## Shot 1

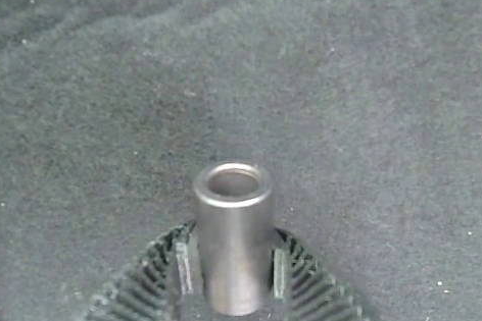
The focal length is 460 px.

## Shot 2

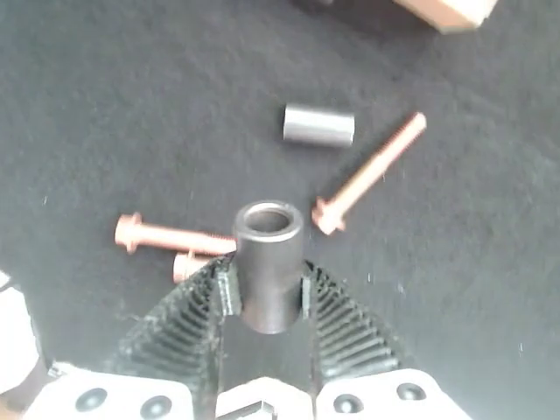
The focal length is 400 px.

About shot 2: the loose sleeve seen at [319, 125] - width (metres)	0.017
